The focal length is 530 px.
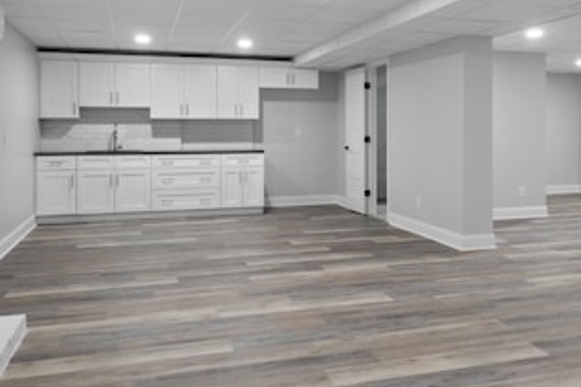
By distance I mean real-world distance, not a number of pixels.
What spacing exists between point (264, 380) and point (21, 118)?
476 cm

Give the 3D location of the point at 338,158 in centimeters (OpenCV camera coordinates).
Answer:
(80, -60, 867)

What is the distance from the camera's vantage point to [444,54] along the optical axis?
215 inches

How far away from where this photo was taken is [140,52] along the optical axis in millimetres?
7437

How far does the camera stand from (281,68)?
795cm

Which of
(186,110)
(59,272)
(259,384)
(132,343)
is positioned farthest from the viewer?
(186,110)

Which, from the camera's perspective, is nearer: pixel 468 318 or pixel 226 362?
pixel 226 362

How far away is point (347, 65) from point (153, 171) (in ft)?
10.4

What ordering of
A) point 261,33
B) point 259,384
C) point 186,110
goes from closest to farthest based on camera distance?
point 259,384
point 261,33
point 186,110

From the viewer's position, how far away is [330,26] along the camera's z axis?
537 centimetres

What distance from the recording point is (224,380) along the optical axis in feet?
9.05

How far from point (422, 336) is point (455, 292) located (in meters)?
0.95

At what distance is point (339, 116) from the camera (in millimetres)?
8556

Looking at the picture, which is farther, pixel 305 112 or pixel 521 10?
pixel 305 112

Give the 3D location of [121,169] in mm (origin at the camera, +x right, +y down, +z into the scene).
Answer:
(-2265, -356, 7249)

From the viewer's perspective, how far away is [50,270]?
15.8 ft

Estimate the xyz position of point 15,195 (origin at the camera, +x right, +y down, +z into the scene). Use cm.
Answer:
(-296, -1, 587)

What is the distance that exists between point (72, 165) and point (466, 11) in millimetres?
5335

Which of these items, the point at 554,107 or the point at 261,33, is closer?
the point at 261,33

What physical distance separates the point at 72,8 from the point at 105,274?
2356 mm

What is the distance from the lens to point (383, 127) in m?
7.77

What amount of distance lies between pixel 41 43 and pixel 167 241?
3069 millimetres

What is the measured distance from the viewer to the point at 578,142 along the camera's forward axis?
954 cm
